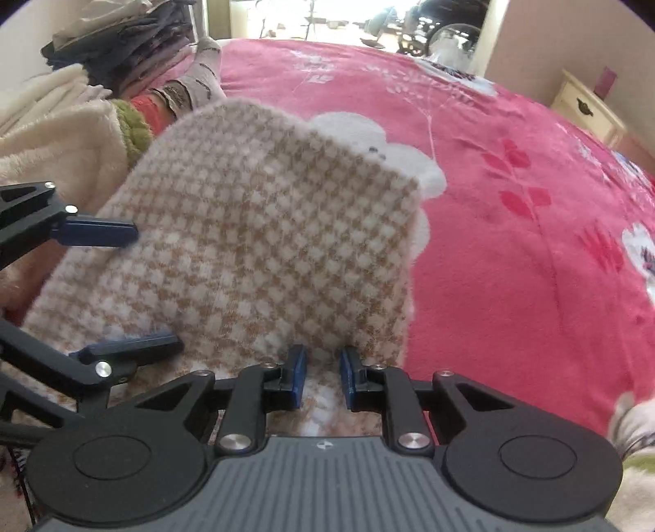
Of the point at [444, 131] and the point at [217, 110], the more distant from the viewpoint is the point at [444, 131].
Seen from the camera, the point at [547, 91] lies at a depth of 1025mm.
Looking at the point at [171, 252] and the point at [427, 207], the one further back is the point at [427, 207].
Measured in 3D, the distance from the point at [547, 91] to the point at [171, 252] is 1767mm.
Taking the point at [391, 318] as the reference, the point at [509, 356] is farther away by 60mm.
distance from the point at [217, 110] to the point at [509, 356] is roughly 315mm
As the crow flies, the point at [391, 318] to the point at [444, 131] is 356mm.
